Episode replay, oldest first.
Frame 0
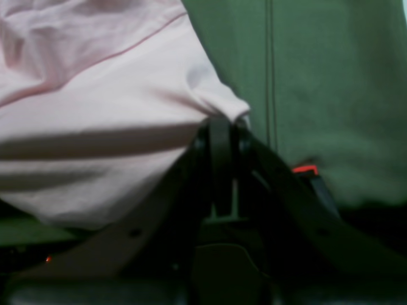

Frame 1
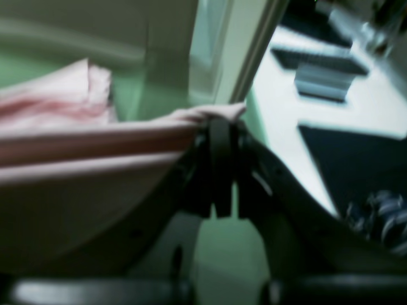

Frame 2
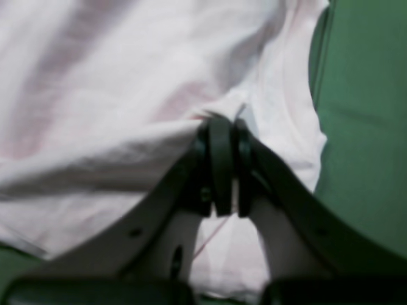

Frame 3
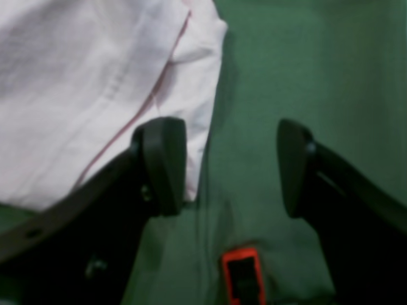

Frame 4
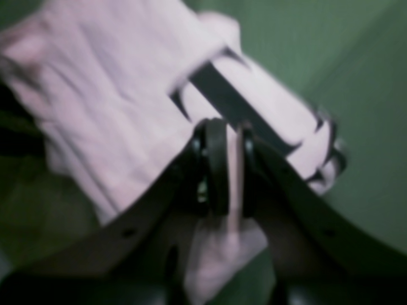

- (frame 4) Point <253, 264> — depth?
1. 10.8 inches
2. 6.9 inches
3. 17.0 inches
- 2
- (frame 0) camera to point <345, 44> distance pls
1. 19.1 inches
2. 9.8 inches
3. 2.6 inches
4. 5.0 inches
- 2
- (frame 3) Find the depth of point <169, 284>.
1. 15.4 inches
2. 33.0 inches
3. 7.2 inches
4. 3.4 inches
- 3
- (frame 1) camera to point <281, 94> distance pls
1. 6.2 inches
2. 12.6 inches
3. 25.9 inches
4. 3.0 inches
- 3
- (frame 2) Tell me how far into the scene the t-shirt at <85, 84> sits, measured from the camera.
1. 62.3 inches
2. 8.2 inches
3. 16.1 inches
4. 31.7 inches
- 2
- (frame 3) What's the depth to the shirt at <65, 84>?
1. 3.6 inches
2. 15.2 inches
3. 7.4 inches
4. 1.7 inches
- 3
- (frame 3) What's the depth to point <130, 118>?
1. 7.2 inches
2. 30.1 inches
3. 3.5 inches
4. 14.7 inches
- 1
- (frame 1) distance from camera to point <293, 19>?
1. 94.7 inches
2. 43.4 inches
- 2
